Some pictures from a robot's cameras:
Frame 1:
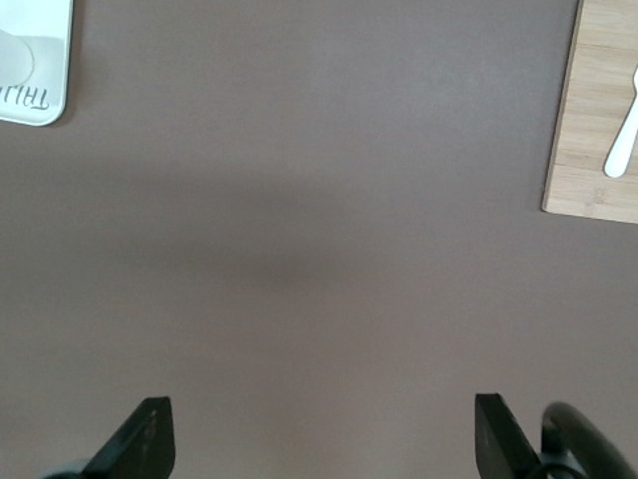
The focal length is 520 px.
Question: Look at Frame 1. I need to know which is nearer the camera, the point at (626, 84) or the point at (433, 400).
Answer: It looks like the point at (626, 84) is nearer.

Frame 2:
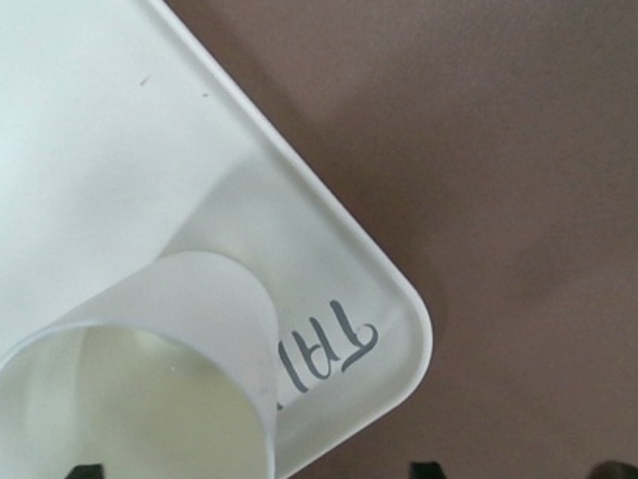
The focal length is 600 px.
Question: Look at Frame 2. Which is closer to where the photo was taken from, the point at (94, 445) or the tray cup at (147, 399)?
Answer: The point at (94, 445), I think.

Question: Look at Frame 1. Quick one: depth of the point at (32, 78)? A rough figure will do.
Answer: About 60 cm.

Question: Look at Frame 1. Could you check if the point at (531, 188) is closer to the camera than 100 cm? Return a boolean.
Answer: true

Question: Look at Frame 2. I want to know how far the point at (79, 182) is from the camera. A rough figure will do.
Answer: Depth: 21 cm.

